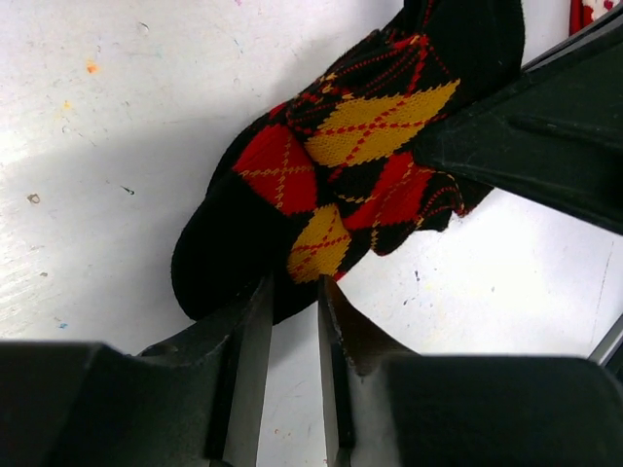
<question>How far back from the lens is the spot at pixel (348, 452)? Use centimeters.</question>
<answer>7.4 cm</answer>
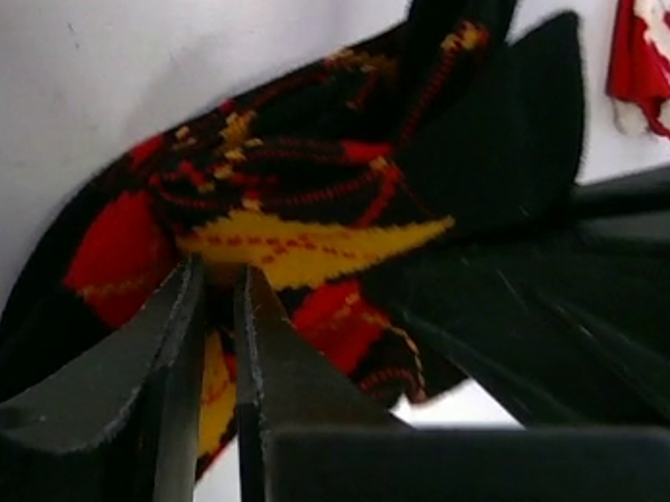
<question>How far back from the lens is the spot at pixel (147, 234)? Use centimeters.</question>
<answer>14.3 cm</answer>
